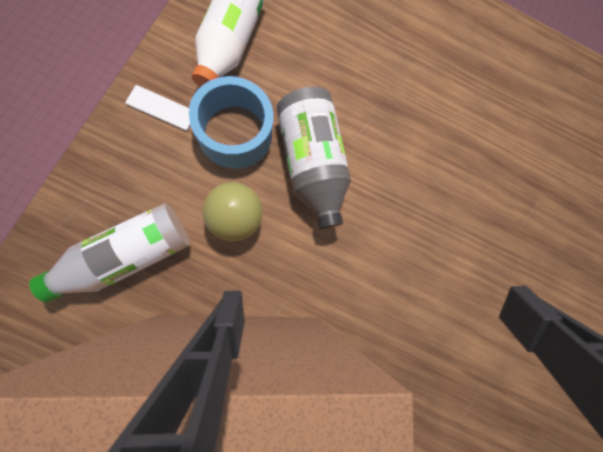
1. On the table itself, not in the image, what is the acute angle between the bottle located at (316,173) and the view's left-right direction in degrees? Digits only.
78
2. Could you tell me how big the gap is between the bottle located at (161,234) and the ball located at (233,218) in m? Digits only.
0.028
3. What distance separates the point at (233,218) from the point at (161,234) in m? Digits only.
0.076
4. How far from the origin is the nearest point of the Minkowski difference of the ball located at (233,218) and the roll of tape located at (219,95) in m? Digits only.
0.031
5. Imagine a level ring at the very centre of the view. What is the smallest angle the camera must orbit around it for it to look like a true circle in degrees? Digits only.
12
